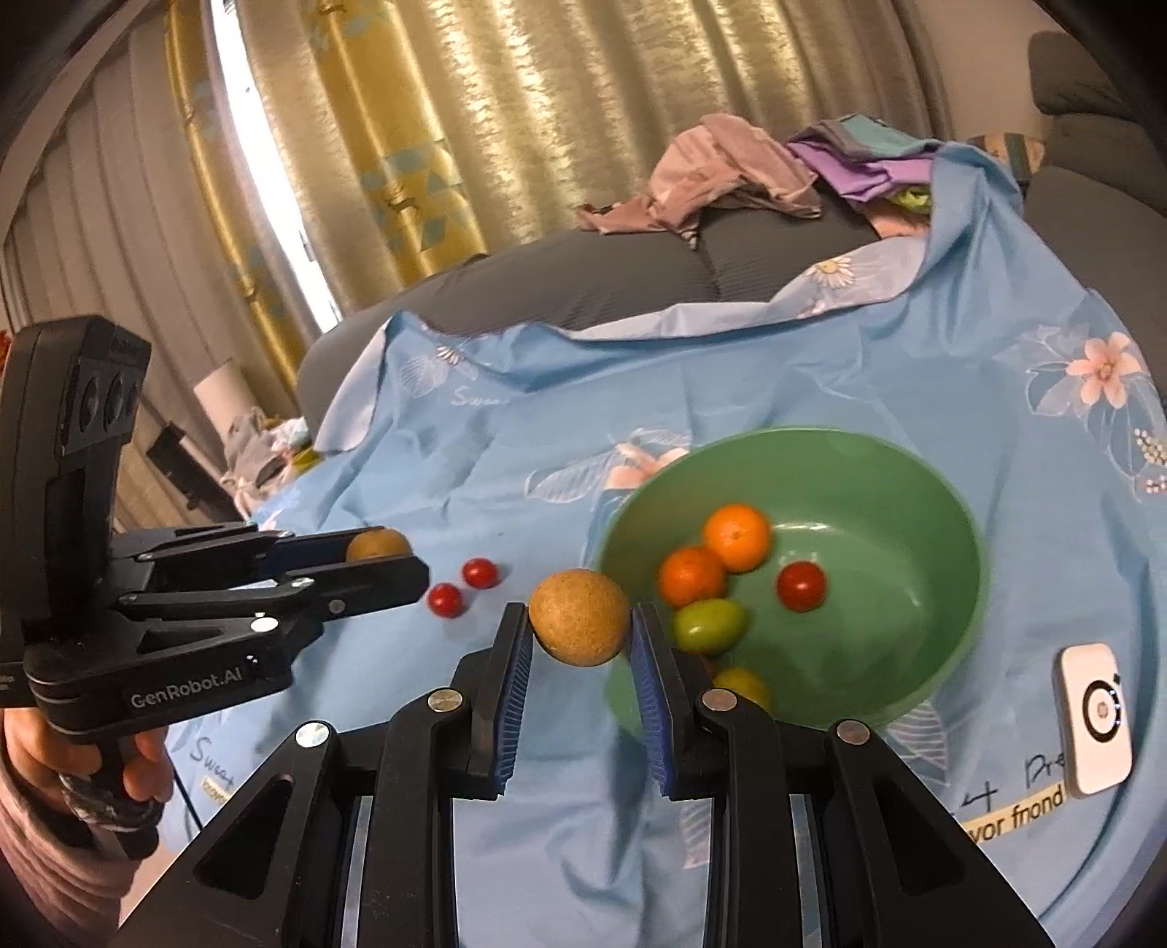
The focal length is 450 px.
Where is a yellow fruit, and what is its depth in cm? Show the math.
Location: (581, 613)
Opposite edges: (530, 618), (629, 618)
Size in the image = 629 - 530 = 99 px
Physical size ≈ 2.5 cm
Distance from the camera = focal length · physical size / size in the image = 450 · 2.5 / 99 = 11.4 cm
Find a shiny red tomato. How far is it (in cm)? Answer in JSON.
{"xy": [443, 600], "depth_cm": 33.1}
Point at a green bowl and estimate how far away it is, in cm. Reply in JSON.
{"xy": [893, 538], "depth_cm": 23.1}
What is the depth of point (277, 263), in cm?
85.2
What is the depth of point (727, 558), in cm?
27.3
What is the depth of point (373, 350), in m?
0.642
